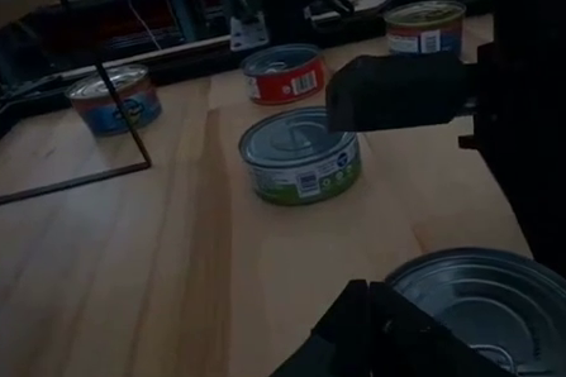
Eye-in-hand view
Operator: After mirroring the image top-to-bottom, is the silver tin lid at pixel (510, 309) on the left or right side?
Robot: Right
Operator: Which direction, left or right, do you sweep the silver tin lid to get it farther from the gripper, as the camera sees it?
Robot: Right
